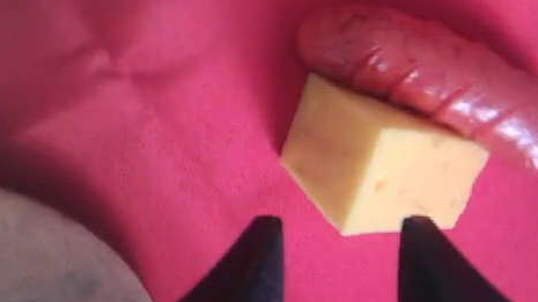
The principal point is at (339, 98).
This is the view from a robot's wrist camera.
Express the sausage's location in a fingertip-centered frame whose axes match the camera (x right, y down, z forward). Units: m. (0.014, -0.046, 0.047)
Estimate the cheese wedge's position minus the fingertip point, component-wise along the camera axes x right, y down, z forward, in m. (0.008, -0.016, 0.036)
